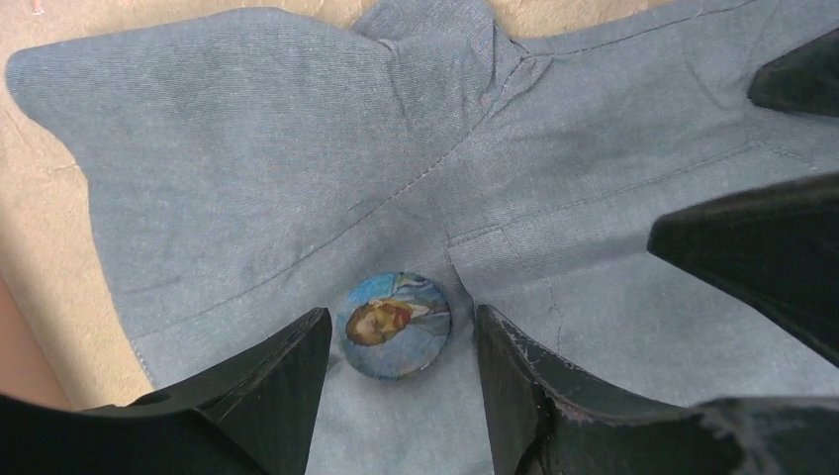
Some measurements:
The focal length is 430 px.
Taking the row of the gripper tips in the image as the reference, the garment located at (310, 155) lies above it.
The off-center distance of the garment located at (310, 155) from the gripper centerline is 3.3 cm to the left.
